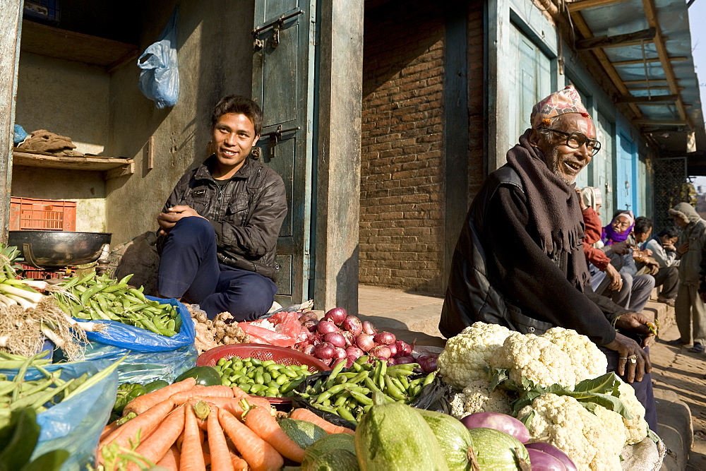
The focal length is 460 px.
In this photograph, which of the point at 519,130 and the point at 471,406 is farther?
the point at 519,130

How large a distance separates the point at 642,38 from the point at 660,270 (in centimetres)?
434

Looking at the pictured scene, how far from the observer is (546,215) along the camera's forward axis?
2.82 meters

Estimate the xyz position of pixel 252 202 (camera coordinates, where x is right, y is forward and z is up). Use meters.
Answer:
(-0.83, 3.83, 0.27)

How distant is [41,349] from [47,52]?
7.13 m

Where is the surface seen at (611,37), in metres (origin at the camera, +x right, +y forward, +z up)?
(4.68, 8.43, 3.60)

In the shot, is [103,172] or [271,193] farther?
[103,172]

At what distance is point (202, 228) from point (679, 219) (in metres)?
7.85

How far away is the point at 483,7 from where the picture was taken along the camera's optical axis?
6.41 m

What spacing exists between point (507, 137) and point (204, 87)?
401 cm

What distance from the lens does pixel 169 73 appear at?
5.99 m

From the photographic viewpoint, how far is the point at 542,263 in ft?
8.57

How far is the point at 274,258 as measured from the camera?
4.06m

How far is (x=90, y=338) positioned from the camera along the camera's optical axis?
1976mm

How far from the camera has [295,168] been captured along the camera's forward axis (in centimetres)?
439

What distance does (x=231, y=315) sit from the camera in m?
3.50

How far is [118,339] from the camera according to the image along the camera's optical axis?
201cm

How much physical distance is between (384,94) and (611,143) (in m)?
7.48

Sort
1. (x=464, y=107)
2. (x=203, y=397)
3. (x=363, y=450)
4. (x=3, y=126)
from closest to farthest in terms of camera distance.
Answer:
(x=363, y=450), (x=203, y=397), (x=3, y=126), (x=464, y=107)

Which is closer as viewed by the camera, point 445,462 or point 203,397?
point 445,462

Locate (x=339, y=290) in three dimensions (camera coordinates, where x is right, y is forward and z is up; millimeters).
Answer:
(-122, 4332, -513)

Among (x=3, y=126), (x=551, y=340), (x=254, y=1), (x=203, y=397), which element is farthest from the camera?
(x=254, y=1)

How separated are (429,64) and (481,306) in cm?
506
